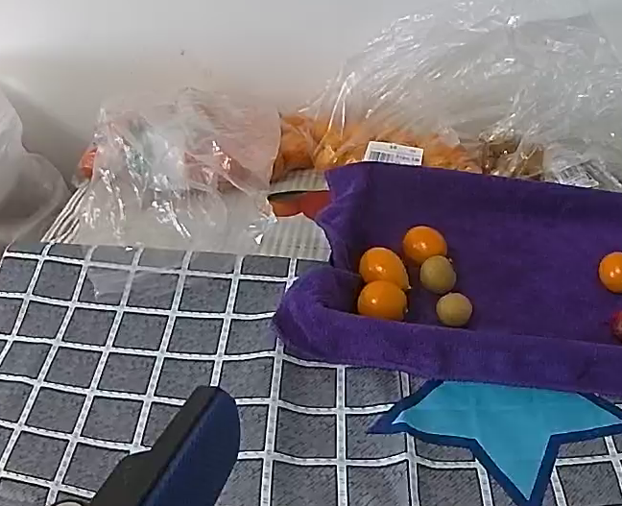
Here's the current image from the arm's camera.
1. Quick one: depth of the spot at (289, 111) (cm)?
Approximately 63.9 centimeters.
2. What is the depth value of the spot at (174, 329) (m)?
Approximately 0.417 meters.
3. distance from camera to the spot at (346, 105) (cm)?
Approximately 57.5 centimeters.
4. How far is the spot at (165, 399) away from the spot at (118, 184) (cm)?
Approximately 20.4 centimeters.
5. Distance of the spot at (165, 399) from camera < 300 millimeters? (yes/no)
No.
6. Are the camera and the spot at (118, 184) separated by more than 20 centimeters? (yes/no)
Yes.
